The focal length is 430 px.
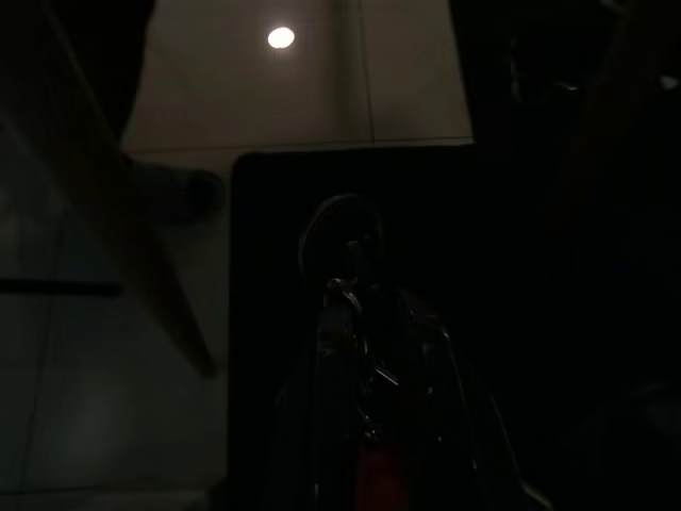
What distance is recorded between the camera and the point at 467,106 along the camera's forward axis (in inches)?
33.75

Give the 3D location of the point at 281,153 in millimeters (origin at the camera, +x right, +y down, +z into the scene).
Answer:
(-112, -192, 817)

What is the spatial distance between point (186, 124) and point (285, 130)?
202 millimetres

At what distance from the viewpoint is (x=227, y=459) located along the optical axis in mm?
656

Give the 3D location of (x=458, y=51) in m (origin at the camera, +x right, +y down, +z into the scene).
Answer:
(0.252, -0.434, 0.910)

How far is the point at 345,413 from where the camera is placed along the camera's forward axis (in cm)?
6.9

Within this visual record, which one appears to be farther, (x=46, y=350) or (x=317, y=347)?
(x=46, y=350)

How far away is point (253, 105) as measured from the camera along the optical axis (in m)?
0.874

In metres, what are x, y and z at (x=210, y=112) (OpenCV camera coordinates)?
(-0.265, -0.290, 0.870)

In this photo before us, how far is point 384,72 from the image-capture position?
89.7 centimetres

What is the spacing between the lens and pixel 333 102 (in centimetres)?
87.3

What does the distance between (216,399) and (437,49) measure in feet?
2.694

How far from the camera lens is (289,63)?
91.0 cm

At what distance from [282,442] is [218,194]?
0.795m

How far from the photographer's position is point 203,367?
0.677 m

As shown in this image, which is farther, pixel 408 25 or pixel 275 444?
pixel 408 25

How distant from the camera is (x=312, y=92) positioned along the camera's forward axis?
88.3cm

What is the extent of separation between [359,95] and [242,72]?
25.4 centimetres

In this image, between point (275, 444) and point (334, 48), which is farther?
point (334, 48)

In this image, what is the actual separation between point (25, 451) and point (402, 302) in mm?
813

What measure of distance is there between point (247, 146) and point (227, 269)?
25.4cm
